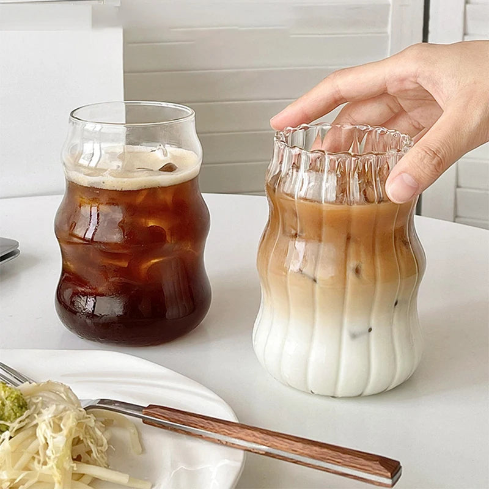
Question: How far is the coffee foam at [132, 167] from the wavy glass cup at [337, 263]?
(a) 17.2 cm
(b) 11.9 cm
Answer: (b) 11.9 cm

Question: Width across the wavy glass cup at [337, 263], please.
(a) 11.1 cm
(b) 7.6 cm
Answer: (b) 7.6 cm

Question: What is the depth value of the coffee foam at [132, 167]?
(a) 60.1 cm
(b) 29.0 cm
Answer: (a) 60.1 cm

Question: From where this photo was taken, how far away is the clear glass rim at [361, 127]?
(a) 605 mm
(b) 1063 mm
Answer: (a) 605 mm

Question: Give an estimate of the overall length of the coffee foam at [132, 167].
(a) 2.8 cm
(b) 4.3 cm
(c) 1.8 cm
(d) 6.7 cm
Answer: (d) 6.7 cm

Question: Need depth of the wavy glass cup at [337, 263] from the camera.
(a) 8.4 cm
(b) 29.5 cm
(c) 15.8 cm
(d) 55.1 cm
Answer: (d) 55.1 cm

